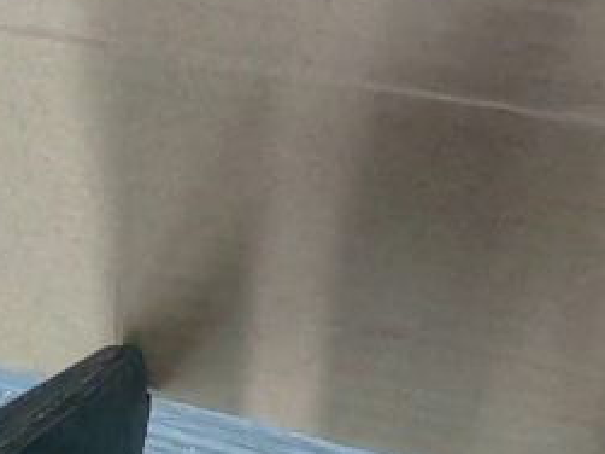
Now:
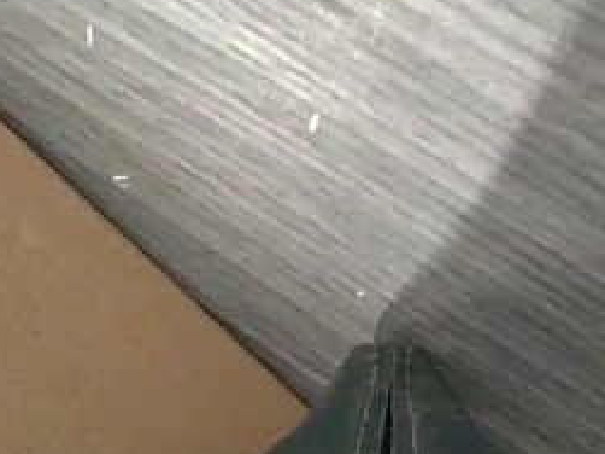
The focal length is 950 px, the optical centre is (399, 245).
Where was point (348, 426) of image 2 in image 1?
on the gripper
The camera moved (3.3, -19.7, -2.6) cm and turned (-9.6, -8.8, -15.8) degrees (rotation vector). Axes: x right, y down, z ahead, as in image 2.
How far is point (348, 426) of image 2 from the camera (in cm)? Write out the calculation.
In image 1: it moves with the camera, so can't triangulate
Depth by eye: about 10.7 cm
